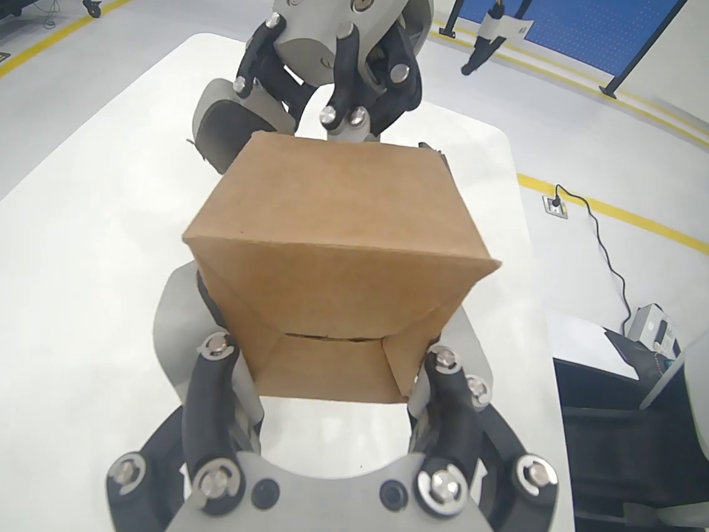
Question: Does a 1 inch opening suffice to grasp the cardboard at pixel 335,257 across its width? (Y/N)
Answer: N

